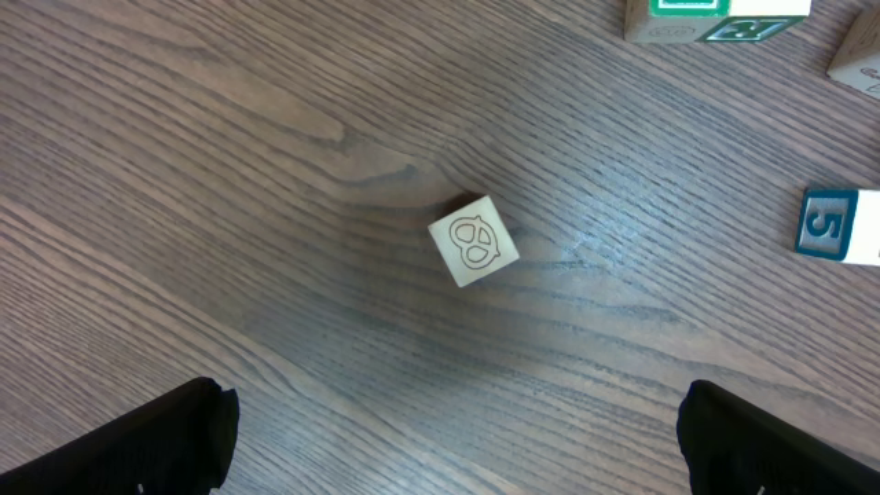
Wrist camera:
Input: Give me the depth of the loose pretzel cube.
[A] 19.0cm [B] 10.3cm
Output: [A] 19.0cm
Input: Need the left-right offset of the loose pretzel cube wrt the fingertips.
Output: Right by 1.5cm.
